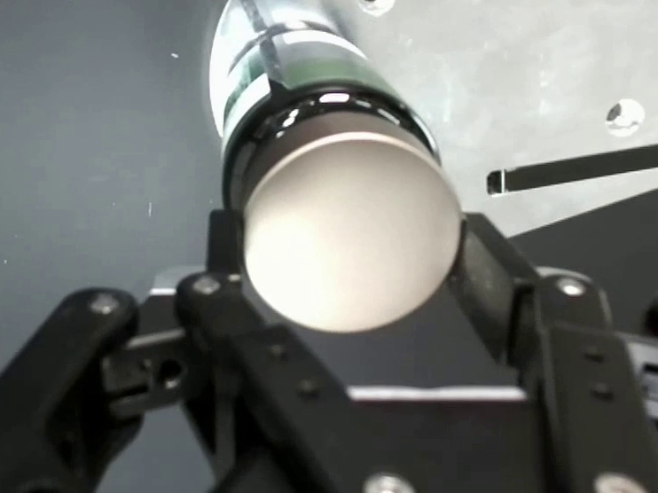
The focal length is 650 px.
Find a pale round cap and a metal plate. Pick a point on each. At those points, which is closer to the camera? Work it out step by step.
Pale round cap: at (354, 215), depth ≈ 15.7 cm
Metal plate: at (531, 33), depth ≈ 26.2 cm
Depths: 15.7 < 26.2
Closer: pale round cap
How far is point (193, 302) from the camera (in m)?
0.118
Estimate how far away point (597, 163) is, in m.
0.288
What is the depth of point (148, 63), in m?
0.284
